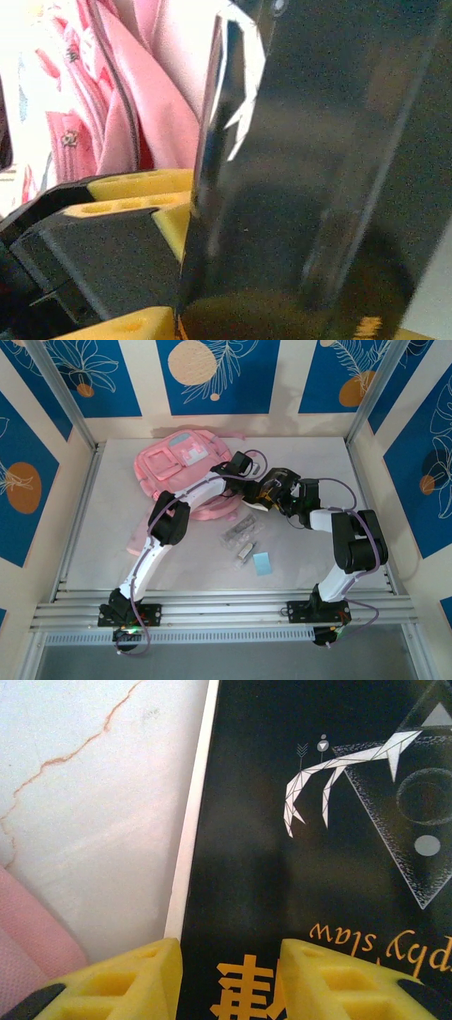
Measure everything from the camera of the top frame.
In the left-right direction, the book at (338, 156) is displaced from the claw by 0.013 meters right.
